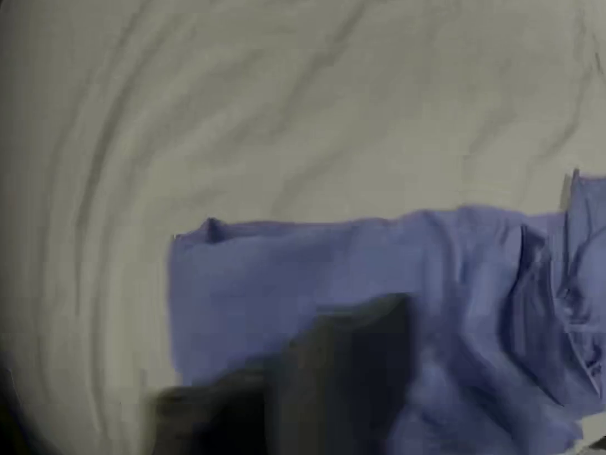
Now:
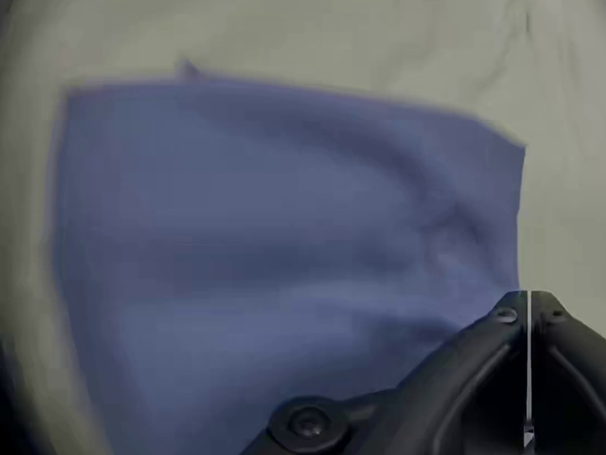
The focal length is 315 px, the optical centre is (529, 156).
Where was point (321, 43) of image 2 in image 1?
[410, 135]
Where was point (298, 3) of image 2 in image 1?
[383, 102]
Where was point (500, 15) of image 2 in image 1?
[570, 61]
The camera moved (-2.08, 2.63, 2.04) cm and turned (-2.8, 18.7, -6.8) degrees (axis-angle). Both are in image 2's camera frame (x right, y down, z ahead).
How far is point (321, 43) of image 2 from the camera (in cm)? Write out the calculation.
Same point in image 1: (410, 135)
Lens distortion: too large to triangulate
Estimated depth ≈ 14.2 cm
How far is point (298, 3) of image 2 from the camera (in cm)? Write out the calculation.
Same point in image 1: (383, 102)
Lens distortion: too large to triangulate
Estimated depth ≈ 13.3 cm
